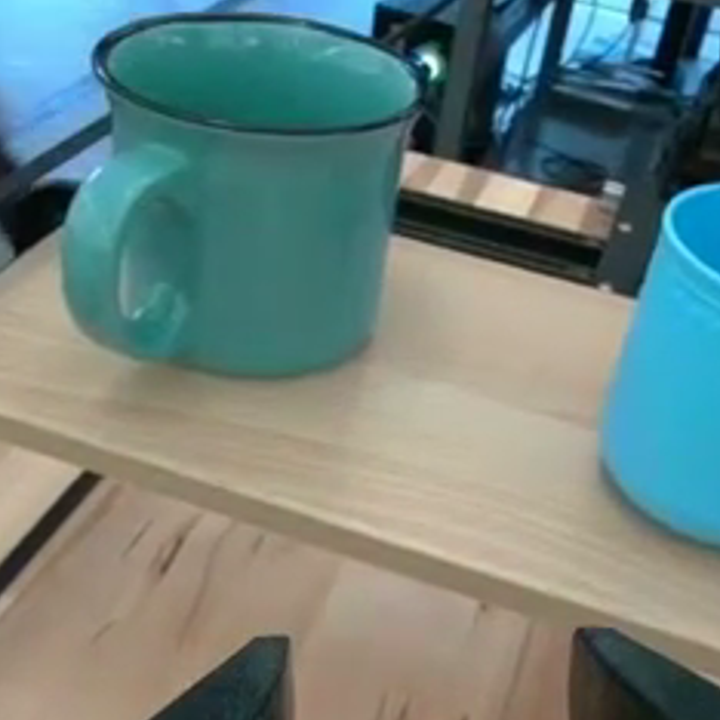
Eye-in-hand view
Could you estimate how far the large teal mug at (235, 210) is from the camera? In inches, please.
I'd say 12.4 in.

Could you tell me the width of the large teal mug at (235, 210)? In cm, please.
About 9.7 cm, judging by the image.

